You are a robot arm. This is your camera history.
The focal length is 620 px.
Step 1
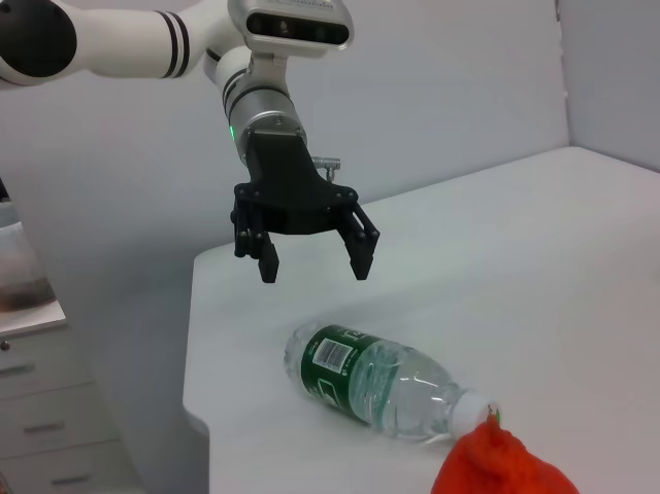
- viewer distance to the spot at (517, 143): 947 millimetres.
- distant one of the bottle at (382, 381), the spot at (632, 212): The spot at (632, 212).
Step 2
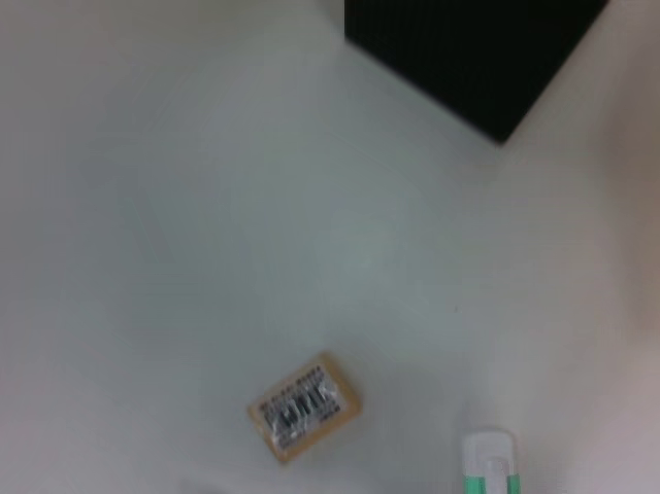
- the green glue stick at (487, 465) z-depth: 205 millimetres.
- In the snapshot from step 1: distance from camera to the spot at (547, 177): 855 millimetres.
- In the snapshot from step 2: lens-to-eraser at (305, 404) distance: 204 millimetres.
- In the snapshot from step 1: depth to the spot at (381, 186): 938 millimetres.
